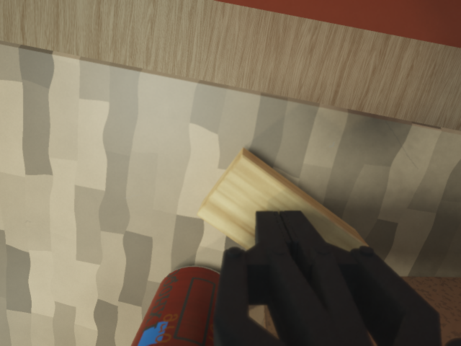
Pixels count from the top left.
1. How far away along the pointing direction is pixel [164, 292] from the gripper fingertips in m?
0.005 m.
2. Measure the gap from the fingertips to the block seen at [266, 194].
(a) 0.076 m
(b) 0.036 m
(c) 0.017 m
(c)
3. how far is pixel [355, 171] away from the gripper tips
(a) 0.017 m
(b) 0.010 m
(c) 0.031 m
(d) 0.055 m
(d)
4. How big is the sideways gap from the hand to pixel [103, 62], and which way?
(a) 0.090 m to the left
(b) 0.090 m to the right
(a)
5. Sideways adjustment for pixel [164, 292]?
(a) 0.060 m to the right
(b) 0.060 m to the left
(b)
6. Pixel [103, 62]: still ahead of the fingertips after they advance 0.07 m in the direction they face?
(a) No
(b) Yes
(a)
